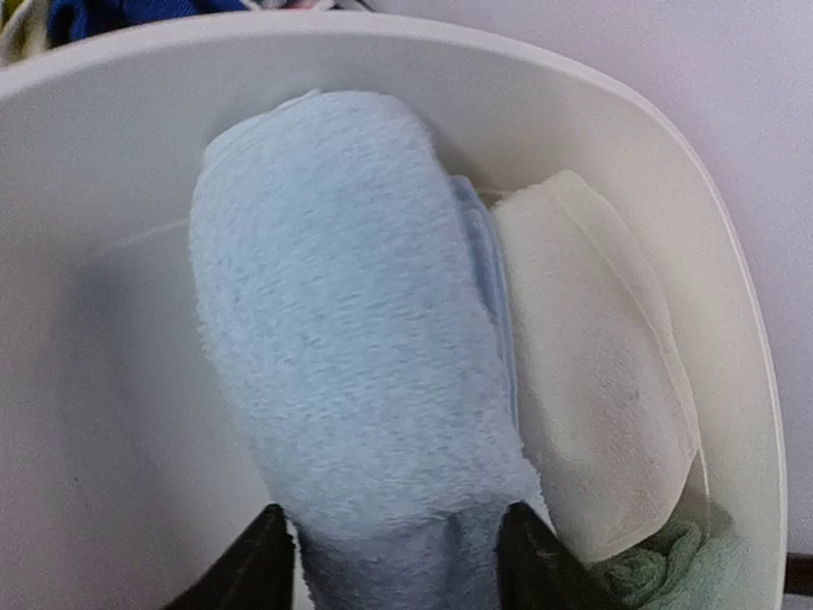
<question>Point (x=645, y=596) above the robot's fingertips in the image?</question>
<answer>No</answer>
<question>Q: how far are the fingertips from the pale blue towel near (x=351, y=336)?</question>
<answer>Approximately 4.8 cm</answer>
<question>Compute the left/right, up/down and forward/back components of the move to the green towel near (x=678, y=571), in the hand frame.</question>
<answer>11.7 cm right, then 6.8 cm down, then 0.9 cm forward</answer>
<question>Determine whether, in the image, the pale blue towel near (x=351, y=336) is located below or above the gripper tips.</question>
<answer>Above</answer>
